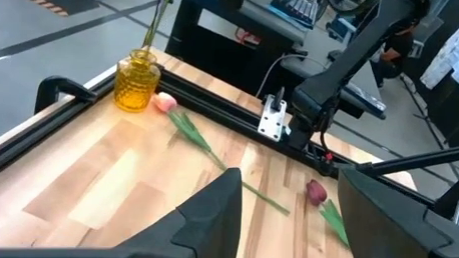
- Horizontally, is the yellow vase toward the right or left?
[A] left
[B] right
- [A]
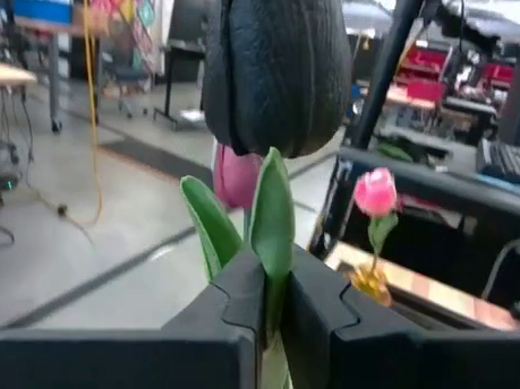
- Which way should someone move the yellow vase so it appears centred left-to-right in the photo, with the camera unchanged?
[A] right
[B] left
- [B]
